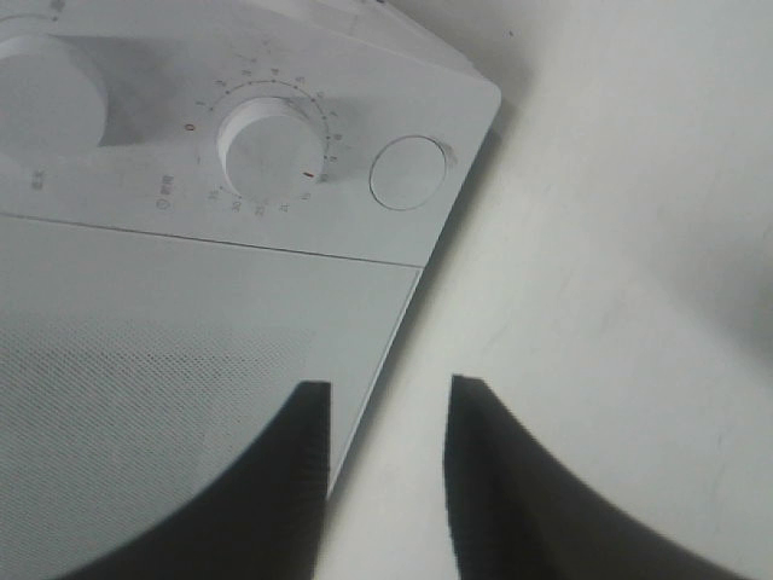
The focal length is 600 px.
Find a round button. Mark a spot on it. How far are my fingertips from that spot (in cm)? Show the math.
Where the fingertips would meet: pixel (387, 423), depth ~ 12.0 cm
Round button: pixel (410, 173), depth ~ 26.0 cm
Forward = object depth - fingertip depth = 26.0 - 12.0 = 14.0 cm
Right of the fingertips ~ 1.0 cm
Down from the fingertips ~ -7.2 cm
Straight-line distance = sqrt(forward**2 + right**2 + down**2) = sqrt(14.0**2 + 1.0**2 + (-7.2)**2) = 15.8 cm
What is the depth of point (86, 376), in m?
0.267
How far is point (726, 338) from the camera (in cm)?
17.1
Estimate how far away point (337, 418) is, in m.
0.338
